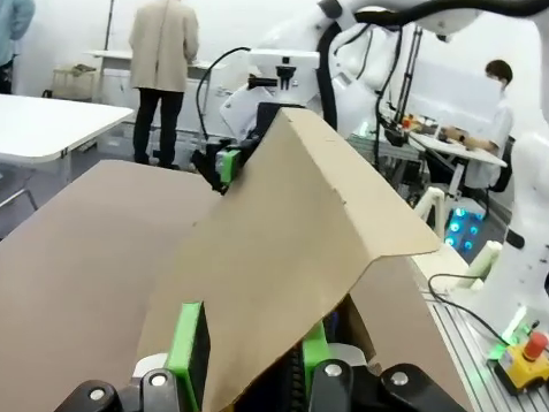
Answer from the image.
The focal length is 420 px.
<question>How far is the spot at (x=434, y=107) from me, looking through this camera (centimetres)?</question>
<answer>~238.3 cm.</answer>
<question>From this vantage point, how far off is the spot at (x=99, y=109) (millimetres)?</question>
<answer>~1199 mm.</answer>
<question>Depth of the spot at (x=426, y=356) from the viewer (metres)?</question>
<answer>~0.454 m.</answer>
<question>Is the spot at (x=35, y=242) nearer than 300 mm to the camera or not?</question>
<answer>No.</answer>
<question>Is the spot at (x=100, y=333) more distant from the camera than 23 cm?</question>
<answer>Yes.</answer>
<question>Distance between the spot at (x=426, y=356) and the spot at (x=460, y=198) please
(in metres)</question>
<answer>~2.401 m.</answer>
